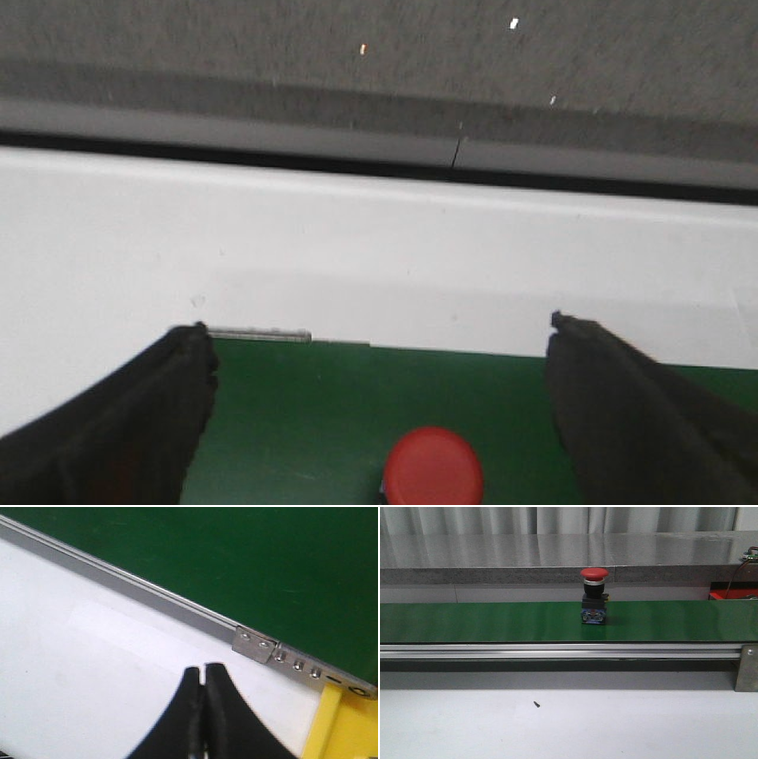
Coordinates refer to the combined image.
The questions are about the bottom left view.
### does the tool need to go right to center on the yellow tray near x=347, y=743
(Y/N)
Y

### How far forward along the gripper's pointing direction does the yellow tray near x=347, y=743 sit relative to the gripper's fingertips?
0.163 m

